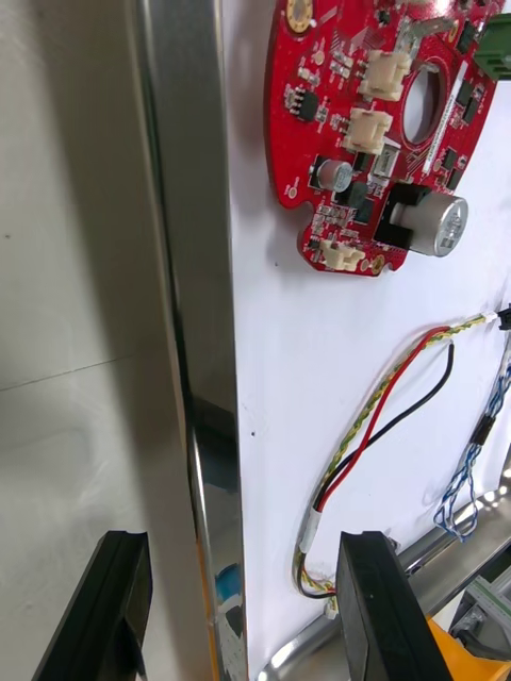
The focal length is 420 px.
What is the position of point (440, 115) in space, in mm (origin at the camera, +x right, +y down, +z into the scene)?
(53, -61, 113)

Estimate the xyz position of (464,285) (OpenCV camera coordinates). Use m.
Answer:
(0.090, -0.023, 0.173)

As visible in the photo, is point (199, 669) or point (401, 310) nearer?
point (401, 310)

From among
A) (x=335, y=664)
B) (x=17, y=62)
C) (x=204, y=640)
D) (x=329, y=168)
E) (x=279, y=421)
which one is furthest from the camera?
(x=335, y=664)

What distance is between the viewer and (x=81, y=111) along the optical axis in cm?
7.7

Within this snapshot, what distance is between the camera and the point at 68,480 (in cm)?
10.7

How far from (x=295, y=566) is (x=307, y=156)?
6.88 inches

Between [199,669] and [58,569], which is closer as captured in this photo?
[58,569]

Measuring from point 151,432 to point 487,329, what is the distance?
0.166 meters

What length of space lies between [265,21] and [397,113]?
0.120 feet

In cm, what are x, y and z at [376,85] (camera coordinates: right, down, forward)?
(2.7, -5.3, 8.7)

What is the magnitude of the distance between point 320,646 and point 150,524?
0.158 metres

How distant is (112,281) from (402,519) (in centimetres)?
22.3

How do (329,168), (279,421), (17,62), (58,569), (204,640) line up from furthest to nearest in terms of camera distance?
(204,640) > (279,421) > (58,569) > (329,168) > (17,62)

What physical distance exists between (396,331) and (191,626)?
5.60 inches

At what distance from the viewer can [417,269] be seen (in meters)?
0.151

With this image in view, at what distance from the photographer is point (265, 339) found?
0.125 meters

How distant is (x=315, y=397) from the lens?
14.9 centimetres

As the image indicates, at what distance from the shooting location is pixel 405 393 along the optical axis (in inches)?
7.14

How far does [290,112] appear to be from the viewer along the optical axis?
8.2 cm

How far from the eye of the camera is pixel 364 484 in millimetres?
195

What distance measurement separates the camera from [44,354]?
91 millimetres

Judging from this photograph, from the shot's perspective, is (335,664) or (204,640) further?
(335,664)
